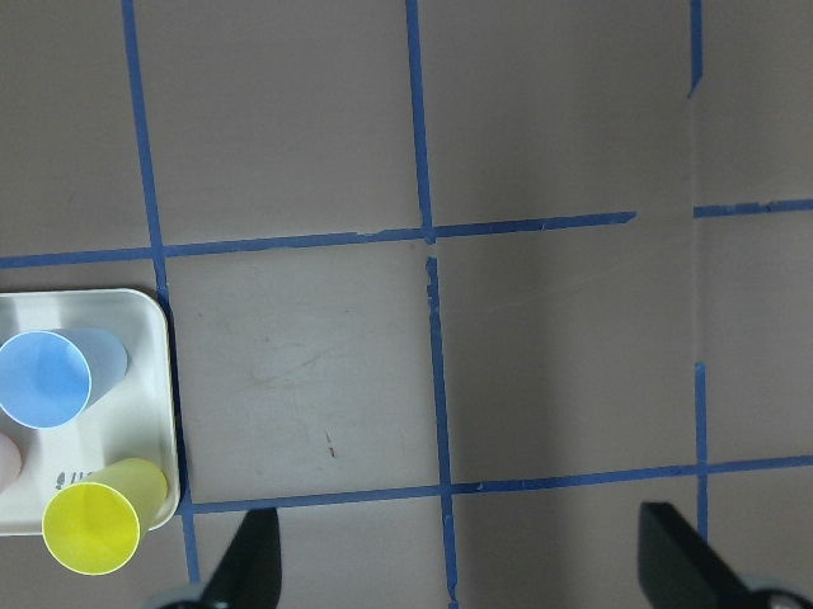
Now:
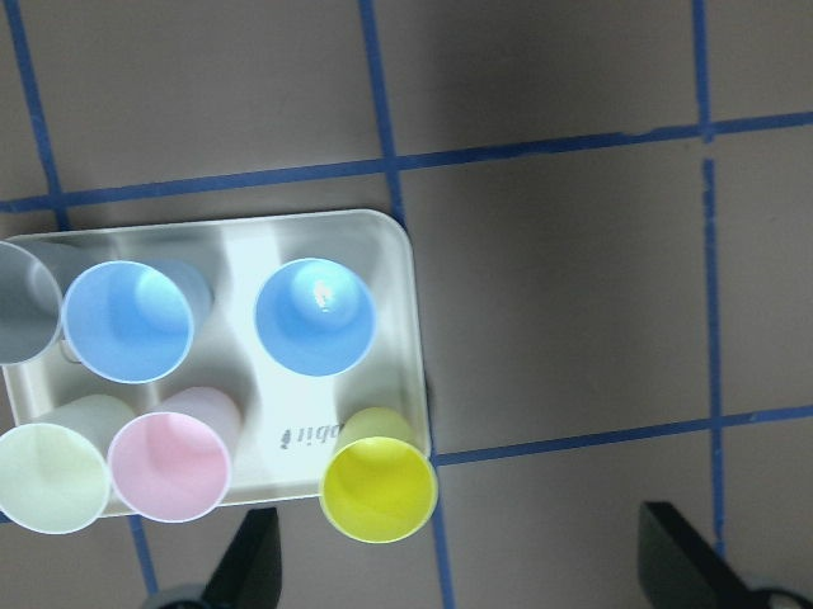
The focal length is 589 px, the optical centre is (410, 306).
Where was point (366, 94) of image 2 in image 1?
[137, 195]
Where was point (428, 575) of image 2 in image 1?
out of view
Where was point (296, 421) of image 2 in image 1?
[69, 466]
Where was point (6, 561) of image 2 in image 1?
out of view
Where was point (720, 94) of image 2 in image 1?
[438, 207]
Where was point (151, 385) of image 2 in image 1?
out of view
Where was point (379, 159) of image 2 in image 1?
[147, 247]
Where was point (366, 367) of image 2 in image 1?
[131, 421]
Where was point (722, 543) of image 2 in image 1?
[456, 604]
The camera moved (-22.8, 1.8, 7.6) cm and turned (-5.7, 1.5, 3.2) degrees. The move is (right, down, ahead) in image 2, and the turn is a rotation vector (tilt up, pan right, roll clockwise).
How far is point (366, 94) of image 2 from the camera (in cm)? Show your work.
In image 1: (137, 195)
Lens distortion: small
With the camera's turn undone = (137, 195) rotated by (5.7, -1.5, -3.2) degrees = (104, 148)
Shift in x = 104 - 366 = -262 px
Pixels from centre = 104 - 410 = -306 px
Depth = (focal length · move right - pixels from centre · move ahead) / shift = (589 · (-22.8) - (-306) · 7.6) / (-262) = (-13429.2 - (-2325.6)) / (-262) = -11103.6 / (-262) = 42.4 cm
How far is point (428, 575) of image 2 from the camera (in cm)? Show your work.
In image 1: out of view, so can't triangulate
Estimated depth ≈ 50.1 cm
